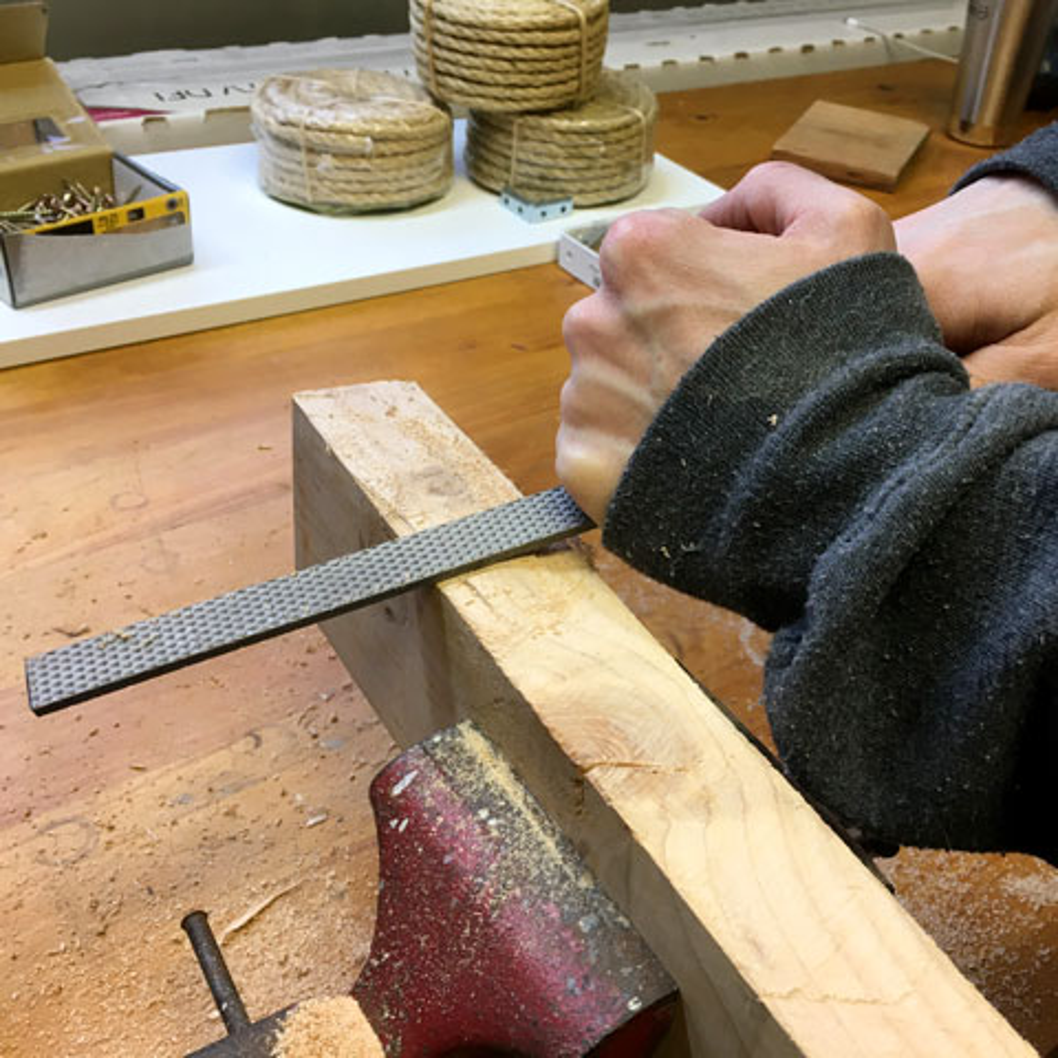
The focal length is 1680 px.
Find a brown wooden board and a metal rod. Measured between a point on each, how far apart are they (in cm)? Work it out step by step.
Brown wooden board: at (851, 144), depth ≈ 130.4 cm
Metal rod: at (214, 970), depth ≈ 57.2 cm
Gap across the image ≈ 57.5 cm
Depth gap = 130.4 - 57.2 = 73.2 cm
Straight-line distance = √(gap across the image² + depth gap²) = √(57.5² + 73.2²) = 93.1 cm
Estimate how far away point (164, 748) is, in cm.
66.5
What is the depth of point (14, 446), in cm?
84.8
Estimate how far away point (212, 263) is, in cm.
103.9
